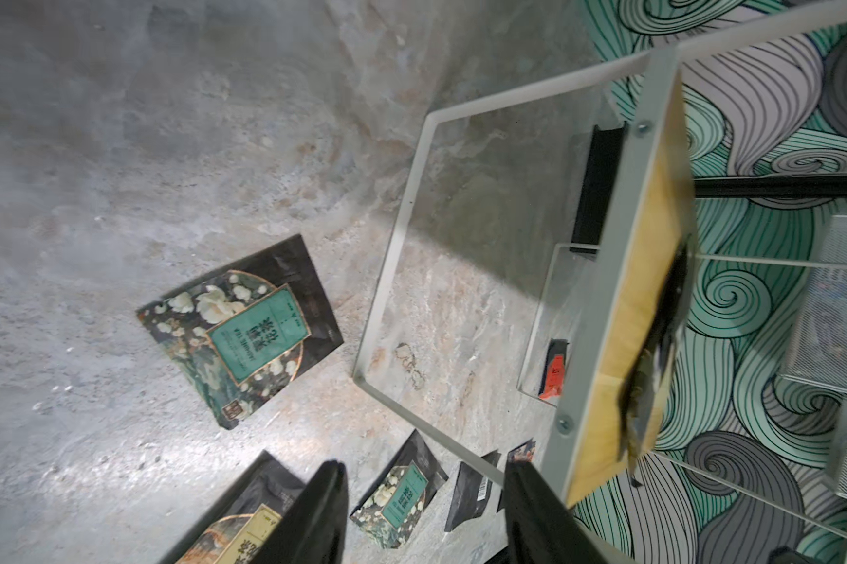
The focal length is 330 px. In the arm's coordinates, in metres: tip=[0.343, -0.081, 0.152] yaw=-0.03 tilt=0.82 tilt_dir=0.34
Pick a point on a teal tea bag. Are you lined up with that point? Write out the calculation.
Teal tea bag: pixel (240, 331)
Where the gripper would land if lowered straight down: (256, 347)
Offset right in the picture ~ -0.008 m
Offset up in the picture ~ 0.012 m
Picture right, in the arm's axes = (cos(yaw), sin(yaw)) = (cos(-0.03), sin(-0.03)) = (1.000, -0.030)
Picture up, in the arm's axes = (-sin(yaw), cos(yaw)) = (0.030, 1.000)
Move = offset right * picture right + offset up * picture up = -0.008 * (1.000, -0.030) + 0.012 * (0.030, 1.000) = (-0.008, 0.012) m
New position = tip + move = (0.343, -0.081) + (-0.008, 0.012) = (0.335, -0.069) m
Length of the move = sqrt((-0.008)**2 + 0.012**2) = 0.014 m
Lined up (within 0.02 m)? 0.014 < 0.02, so yes
